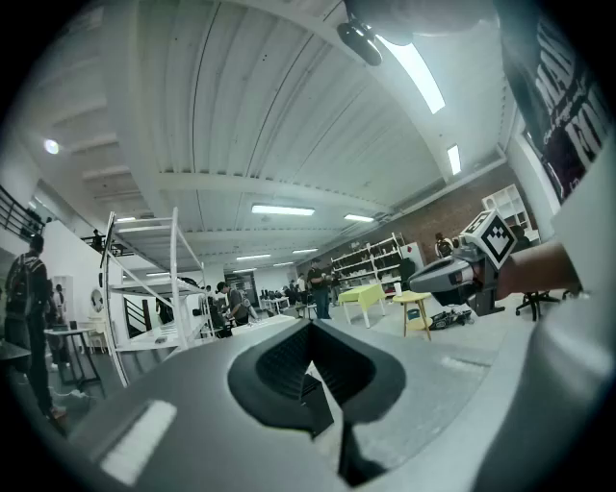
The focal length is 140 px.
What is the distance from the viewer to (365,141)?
1729 millimetres

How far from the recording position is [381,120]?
1385mm

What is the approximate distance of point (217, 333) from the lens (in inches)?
106.29

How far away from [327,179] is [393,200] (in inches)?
102.41

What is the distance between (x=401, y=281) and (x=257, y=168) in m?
4.29

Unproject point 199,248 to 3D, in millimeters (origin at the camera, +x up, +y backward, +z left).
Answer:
(-41, -3967, 3462)

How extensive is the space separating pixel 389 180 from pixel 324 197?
1.56 m

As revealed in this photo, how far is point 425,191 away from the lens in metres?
3.40

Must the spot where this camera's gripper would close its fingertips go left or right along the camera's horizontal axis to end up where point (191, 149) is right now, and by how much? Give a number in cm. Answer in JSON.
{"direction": "left", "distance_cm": 135.6}

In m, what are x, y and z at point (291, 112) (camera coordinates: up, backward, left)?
(1.406, -1.183, 0.184)

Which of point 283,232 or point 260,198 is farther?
point 283,232

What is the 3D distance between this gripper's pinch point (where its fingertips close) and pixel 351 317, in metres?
4.04

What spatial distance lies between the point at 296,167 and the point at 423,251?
4.12 m

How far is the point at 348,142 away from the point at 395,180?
1799mm

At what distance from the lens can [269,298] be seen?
5.53m

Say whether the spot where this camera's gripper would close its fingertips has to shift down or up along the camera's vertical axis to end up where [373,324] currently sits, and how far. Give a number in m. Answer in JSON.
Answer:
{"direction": "down", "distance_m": 1.574}

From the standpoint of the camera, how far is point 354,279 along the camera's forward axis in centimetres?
527.9

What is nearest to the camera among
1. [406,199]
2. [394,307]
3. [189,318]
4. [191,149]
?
[191,149]

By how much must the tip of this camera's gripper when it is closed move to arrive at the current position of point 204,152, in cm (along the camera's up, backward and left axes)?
(118.1, -120.2, 124.2)

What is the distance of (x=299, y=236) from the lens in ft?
16.33

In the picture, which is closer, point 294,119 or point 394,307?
point 294,119

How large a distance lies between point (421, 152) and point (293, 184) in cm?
248.1

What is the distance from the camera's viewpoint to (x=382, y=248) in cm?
439.0

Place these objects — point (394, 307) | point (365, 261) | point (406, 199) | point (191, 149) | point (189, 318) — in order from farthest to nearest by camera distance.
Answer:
point (365, 261)
point (406, 199)
point (394, 307)
point (189, 318)
point (191, 149)

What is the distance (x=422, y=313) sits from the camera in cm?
146.9

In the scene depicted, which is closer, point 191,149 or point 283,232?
point 191,149

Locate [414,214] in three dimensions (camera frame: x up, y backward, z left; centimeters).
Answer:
(101.3, -388.0, -329.1)
